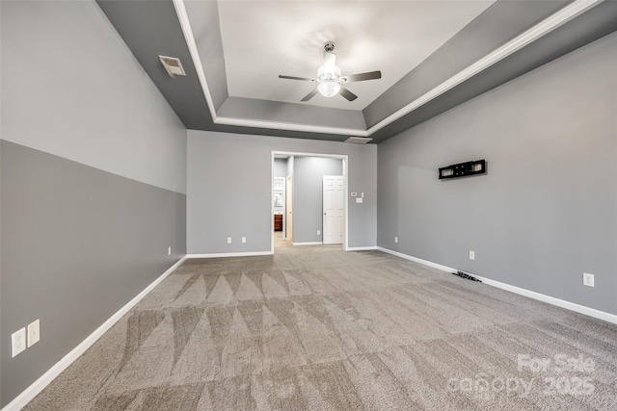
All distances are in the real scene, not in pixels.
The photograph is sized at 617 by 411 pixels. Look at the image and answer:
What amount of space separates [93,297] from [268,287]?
175 cm

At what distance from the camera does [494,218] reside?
10.5 ft

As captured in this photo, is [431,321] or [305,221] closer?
[431,321]

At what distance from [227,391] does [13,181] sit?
5.26 ft

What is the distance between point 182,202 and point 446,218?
4751 millimetres

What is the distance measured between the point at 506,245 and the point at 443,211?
1.07 metres

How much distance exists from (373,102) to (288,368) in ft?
14.6

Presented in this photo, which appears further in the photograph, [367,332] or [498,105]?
[498,105]

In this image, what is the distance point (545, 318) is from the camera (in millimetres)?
2271

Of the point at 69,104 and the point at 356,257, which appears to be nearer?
the point at 69,104

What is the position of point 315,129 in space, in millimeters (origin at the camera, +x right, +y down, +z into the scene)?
(148, -1557, 4844)

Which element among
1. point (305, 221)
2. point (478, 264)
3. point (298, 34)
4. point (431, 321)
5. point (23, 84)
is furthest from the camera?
point (305, 221)

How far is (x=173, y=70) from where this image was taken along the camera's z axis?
8.79 feet

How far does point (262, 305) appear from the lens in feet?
8.32

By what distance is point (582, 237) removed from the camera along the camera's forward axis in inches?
93.3

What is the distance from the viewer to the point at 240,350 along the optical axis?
175 cm

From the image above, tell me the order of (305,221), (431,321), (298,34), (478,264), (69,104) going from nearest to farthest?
(69,104) → (431,321) → (298,34) → (478,264) → (305,221)

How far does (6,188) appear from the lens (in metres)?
1.18

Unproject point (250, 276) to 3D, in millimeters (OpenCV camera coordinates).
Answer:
(-882, 1078, 3582)

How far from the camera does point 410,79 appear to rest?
3570 millimetres

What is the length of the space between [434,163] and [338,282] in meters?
2.70

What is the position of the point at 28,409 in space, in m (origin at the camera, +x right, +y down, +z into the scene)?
(-1.46, 1.07, 1.24)

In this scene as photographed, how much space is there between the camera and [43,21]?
1.40 m
